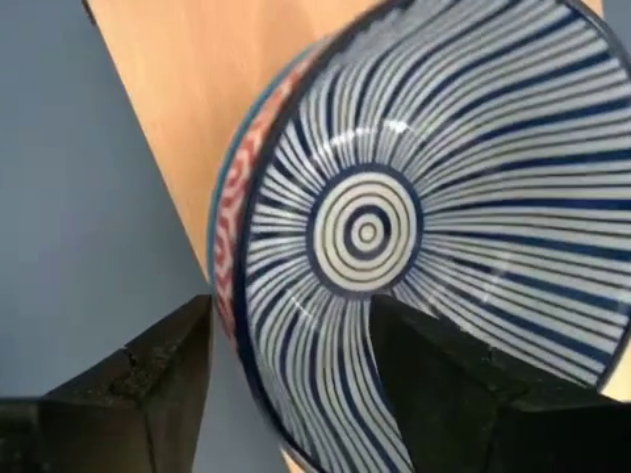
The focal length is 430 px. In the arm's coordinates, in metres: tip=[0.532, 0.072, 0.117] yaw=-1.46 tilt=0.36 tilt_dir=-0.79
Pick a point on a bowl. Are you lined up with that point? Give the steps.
Bowl: at (441, 175)
Spot straight below the gripper: (268, 295)
Gap right in the picture: about 0.057 m
Gap up in the picture: about 0.036 m
Picture right, in the arm's axes = (cos(yaw), sin(yaw)) = (cos(-1.46), sin(-1.46)) = (0.111, -0.994)
Picture up, in the arm's axes = (-sin(yaw), cos(yaw)) = (0.994, 0.111)
Move = gap right * picture right + gap up * picture up = 0.057 * (0.111, -0.994) + 0.036 * (0.994, 0.111) = (0.042, -0.053) m
Goal = tip + move = (0.532, 0.072) + (0.042, -0.053) = (0.574, 0.019) m
Length of the move = sqrt(0.042^2 + (-0.053)^2) = 0.068 m
Lined up (within 0.02 m)? 0.068 >= 0.02, so no
